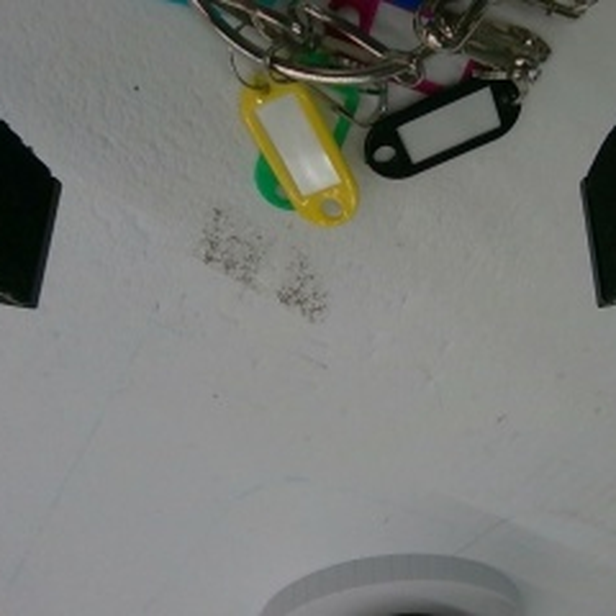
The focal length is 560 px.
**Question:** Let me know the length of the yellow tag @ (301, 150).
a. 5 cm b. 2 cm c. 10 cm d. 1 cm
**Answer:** a

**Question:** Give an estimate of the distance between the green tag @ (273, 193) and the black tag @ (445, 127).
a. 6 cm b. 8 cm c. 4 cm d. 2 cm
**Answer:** a

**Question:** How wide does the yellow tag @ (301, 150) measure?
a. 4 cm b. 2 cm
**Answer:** b

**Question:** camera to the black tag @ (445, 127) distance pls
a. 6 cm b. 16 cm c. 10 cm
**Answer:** b

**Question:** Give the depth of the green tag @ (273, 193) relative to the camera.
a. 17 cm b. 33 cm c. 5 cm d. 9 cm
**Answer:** a

